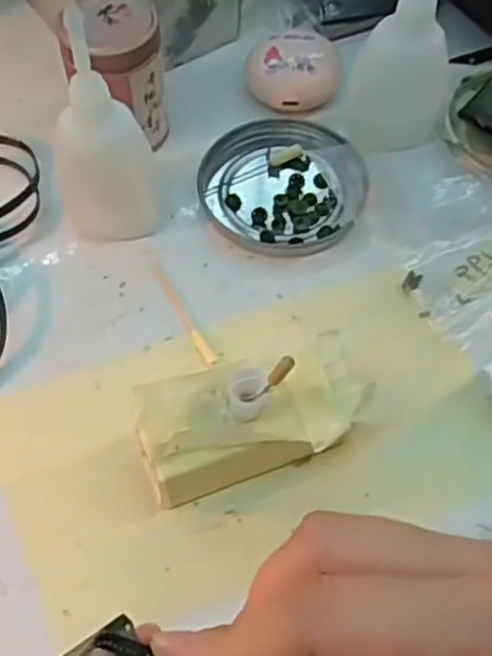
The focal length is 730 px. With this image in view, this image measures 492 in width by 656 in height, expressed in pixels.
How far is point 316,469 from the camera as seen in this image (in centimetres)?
28.5

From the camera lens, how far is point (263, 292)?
0.33 metres

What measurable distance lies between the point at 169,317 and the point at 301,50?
0.524 ft

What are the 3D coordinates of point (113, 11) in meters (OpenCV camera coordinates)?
(-0.059, -0.141, 0.328)

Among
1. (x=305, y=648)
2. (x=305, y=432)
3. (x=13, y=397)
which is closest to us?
(x=305, y=648)

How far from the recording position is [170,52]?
40.2 centimetres

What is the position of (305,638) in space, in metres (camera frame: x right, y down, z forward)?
(0.013, 0.066, 0.153)

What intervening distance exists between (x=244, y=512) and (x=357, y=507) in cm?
4.3

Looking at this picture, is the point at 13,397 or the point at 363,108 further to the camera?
the point at 363,108

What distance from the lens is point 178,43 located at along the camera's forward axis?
39.9 cm

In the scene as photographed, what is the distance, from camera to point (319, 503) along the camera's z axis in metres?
0.28

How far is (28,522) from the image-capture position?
0.893 feet

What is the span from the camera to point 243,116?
1.228ft

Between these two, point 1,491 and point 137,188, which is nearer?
point 1,491

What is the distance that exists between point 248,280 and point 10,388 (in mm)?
114

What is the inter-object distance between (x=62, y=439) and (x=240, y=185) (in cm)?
15.0

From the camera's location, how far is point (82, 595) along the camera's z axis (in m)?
0.26

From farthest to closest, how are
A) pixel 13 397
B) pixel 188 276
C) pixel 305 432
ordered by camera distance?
1. pixel 188 276
2. pixel 13 397
3. pixel 305 432

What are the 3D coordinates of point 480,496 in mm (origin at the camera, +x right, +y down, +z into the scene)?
(90, 64, 280)

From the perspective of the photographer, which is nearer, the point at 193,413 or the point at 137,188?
the point at 193,413

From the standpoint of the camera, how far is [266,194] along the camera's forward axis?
35.4 centimetres

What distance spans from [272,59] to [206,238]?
103mm

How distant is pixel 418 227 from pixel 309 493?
0.13 meters
